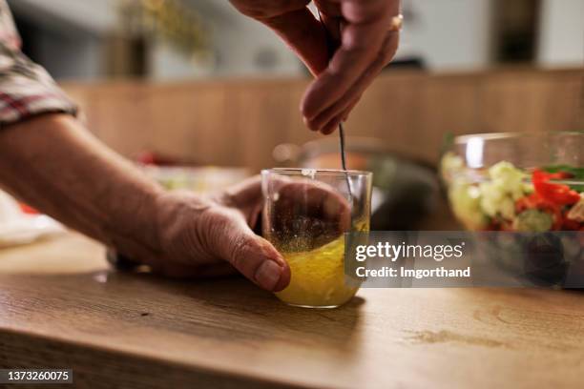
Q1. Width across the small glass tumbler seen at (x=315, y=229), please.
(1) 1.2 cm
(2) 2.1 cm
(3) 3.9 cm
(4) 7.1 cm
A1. 4

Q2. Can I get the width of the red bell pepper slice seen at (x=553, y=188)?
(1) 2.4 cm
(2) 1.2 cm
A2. 1

